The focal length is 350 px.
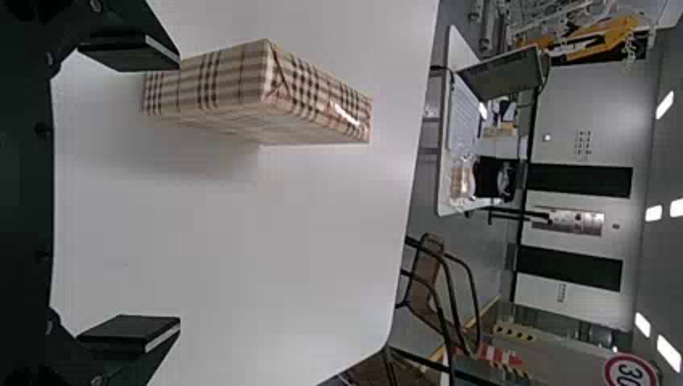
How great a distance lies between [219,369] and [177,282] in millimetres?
95

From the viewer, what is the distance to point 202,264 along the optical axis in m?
0.268

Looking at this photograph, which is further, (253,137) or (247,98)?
(253,137)

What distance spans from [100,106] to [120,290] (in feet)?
0.370

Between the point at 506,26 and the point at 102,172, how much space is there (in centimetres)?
577.6

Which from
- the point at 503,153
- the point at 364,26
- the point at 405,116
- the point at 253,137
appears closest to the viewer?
the point at 253,137

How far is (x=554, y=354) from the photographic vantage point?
6669mm

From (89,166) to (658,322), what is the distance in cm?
876.4

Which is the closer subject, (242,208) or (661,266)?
(242,208)

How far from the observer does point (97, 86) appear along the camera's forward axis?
0.196m

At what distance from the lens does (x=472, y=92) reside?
4.157 ft

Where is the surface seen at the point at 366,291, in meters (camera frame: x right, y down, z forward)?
(0.027, 0.142, 0.494)

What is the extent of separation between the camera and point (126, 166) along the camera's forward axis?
0.214 m

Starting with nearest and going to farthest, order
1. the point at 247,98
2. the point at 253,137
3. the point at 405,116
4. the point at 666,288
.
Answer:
the point at 247,98
the point at 253,137
the point at 405,116
the point at 666,288

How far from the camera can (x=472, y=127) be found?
1.329 metres

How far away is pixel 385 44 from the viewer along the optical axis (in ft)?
1.587

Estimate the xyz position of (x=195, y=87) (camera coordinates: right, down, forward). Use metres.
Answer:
(-0.079, -0.054, 0.182)

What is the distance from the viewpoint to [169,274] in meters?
0.246

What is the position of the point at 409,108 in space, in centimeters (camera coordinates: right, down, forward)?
(10.2, -13.5, 56.7)

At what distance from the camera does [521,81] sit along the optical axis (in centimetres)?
119.0

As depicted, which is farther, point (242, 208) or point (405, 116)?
point (405, 116)

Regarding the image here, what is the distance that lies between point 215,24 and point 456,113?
0.995 meters

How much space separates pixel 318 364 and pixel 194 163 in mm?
286
